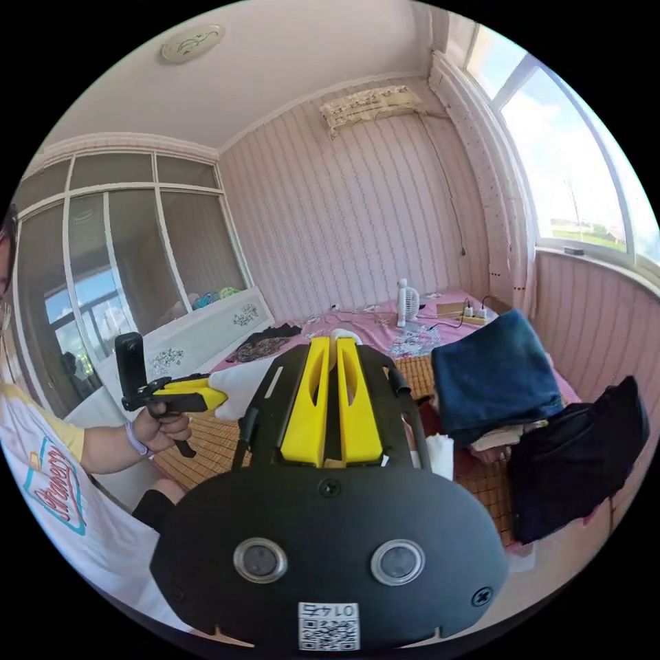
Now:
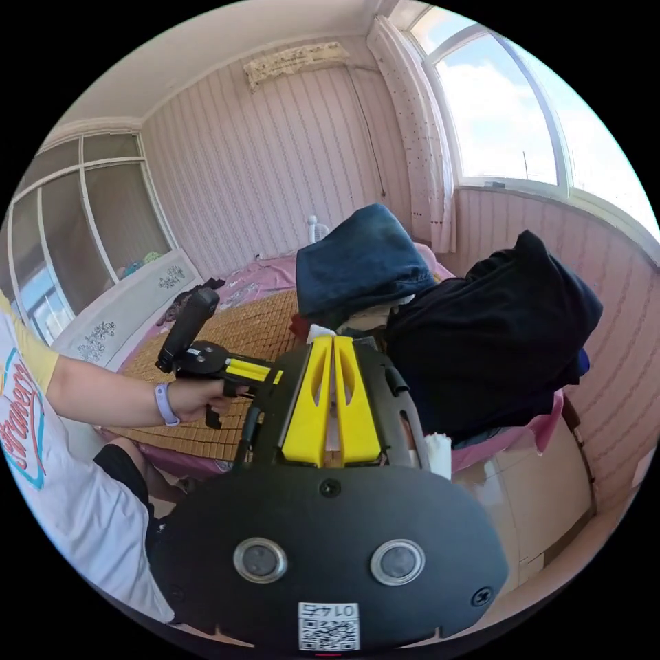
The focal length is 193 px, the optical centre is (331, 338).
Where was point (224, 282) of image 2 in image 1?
[300, 330]
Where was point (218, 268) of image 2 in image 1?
[292, 313]
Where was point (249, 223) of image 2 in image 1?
[328, 273]
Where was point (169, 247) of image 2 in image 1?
[245, 284]
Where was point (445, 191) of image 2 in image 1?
[528, 256]
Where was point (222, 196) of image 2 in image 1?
[303, 243]
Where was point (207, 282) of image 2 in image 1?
[282, 327]
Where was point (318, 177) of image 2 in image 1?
[400, 232]
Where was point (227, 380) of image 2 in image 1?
moved
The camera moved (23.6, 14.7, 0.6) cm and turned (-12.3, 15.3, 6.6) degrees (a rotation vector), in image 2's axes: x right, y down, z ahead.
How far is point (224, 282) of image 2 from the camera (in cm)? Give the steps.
Same point in image 1: (300, 330)
Lens distortion: too large to triangulate
Estimated depth ≈ 169.2 cm
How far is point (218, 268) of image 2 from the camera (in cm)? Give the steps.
Same point in image 1: (292, 313)
Lens distortion: too large to triangulate
Estimated depth ≈ 206.4 cm
